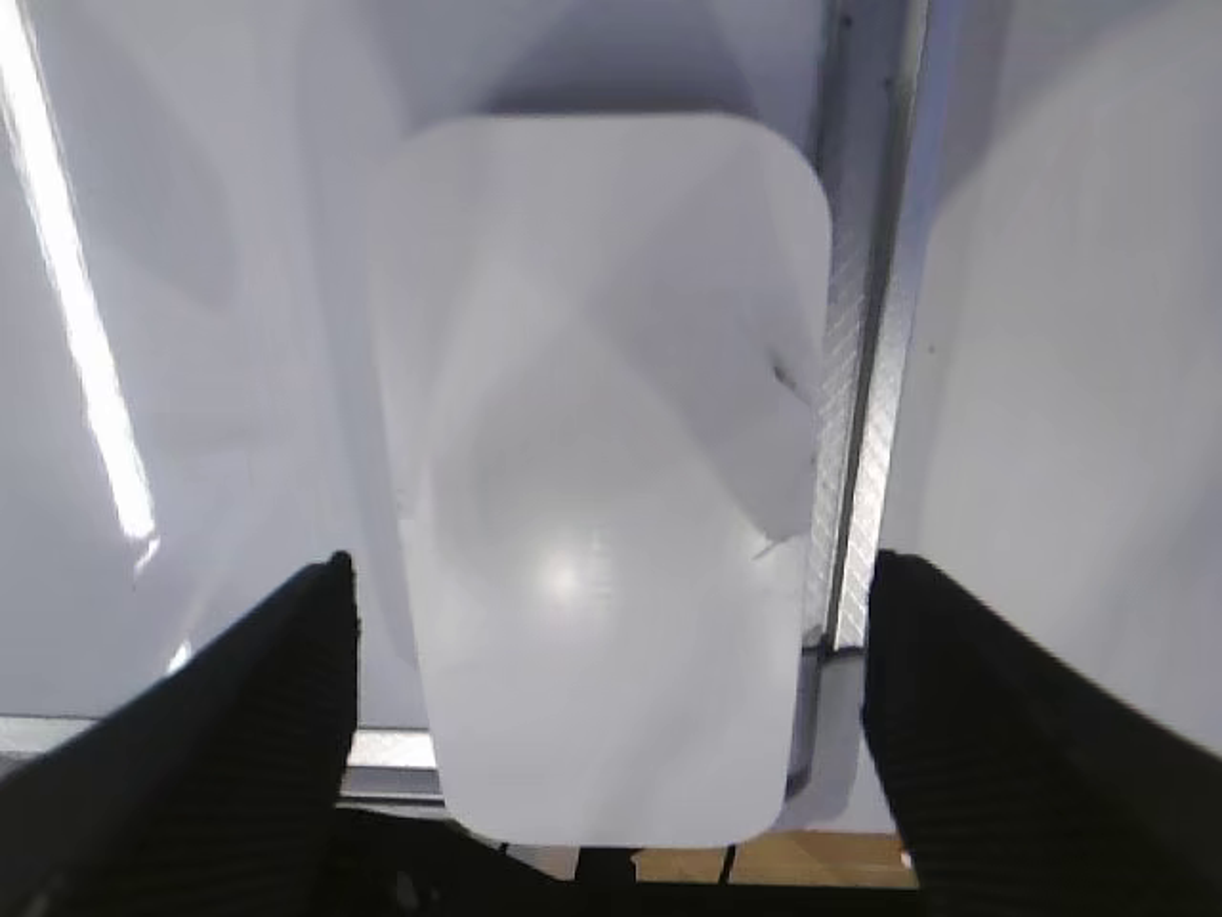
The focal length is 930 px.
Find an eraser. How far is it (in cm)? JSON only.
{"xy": [602, 480], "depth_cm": 13.4}
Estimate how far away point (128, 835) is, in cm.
6.6
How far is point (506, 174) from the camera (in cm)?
12.0
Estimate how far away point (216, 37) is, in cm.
13.7
